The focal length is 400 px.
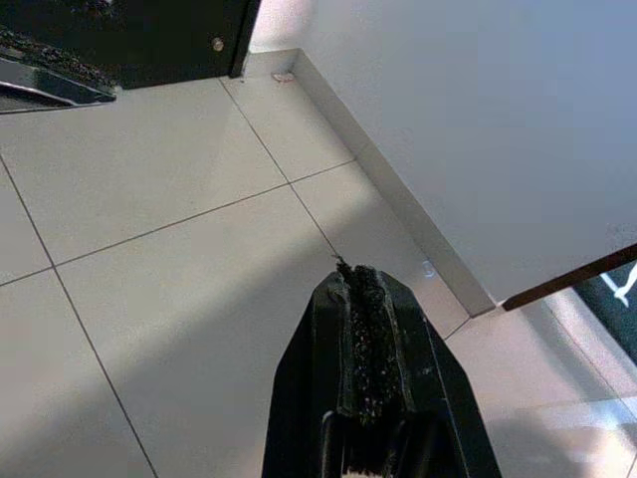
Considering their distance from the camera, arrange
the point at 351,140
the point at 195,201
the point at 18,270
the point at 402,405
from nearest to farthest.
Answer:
the point at 402,405
the point at 18,270
the point at 195,201
the point at 351,140

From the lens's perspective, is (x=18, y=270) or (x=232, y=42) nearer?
(x=18, y=270)

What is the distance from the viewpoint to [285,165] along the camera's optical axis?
3.479ft

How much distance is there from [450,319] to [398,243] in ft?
0.774

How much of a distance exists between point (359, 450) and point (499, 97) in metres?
0.893

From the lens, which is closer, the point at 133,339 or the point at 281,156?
the point at 133,339

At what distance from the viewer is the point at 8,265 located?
0.744 metres

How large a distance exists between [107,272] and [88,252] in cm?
5.8

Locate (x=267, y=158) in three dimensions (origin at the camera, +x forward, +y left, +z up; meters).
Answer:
(1.048, 0.138, 0.191)

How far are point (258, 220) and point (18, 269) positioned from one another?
48.1 cm

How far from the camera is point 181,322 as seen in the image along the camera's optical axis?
801 mm

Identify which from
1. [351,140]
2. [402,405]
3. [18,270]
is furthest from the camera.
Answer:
[351,140]

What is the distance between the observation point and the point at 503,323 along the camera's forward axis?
1084 mm

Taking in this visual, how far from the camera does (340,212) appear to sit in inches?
41.59

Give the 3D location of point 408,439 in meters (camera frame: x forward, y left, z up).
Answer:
(0.069, -0.015, -0.036)

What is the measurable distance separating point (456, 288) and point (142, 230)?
78.6 centimetres

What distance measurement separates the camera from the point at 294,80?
1.231 m

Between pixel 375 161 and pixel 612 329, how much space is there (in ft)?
3.011

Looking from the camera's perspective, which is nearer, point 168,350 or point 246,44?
point 168,350

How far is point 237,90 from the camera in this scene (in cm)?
111.2

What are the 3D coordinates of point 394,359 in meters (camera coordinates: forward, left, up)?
(0.071, -0.013, -0.023)

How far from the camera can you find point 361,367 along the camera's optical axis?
0.070 meters

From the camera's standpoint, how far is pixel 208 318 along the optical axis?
82.1cm
